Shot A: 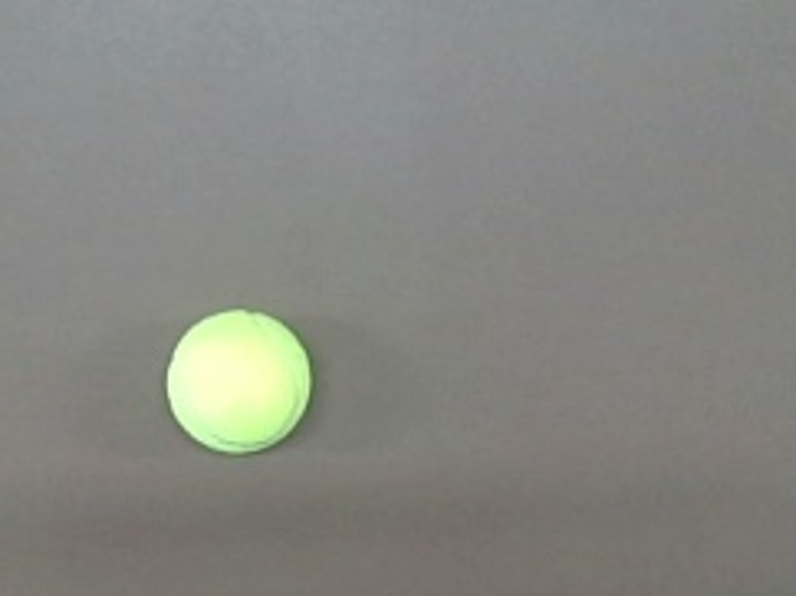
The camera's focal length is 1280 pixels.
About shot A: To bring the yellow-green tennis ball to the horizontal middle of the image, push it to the right.
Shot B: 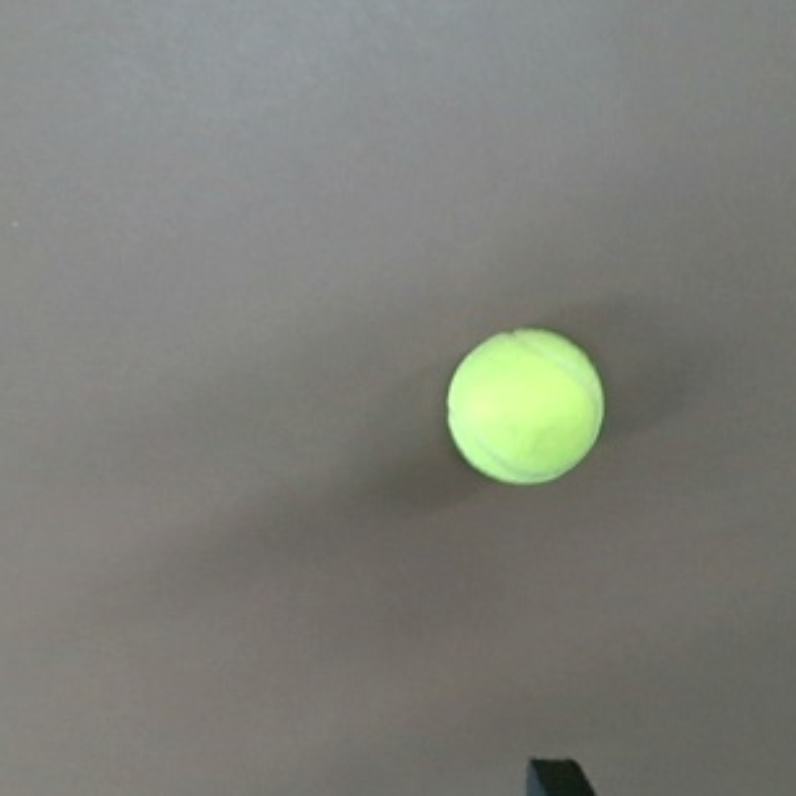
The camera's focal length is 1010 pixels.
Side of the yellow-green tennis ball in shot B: right.
